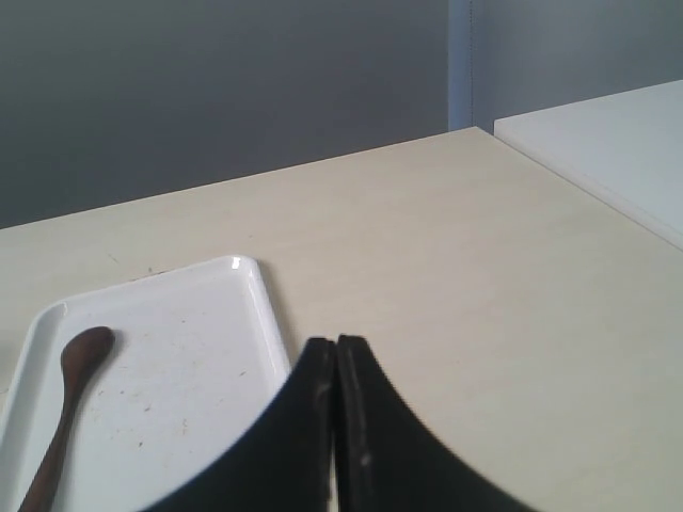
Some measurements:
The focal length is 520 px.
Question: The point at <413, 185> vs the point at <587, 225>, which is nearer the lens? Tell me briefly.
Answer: The point at <587, 225>.

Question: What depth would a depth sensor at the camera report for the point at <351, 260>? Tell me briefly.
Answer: About 49.1cm from the camera.

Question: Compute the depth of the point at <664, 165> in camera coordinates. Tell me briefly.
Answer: The depth is 55.9cm.

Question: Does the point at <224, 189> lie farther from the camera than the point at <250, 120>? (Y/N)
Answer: N

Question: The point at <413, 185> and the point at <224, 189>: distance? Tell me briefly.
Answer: Just about 23.7cm.

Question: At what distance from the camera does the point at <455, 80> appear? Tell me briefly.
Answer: Roughly 96.3cm.

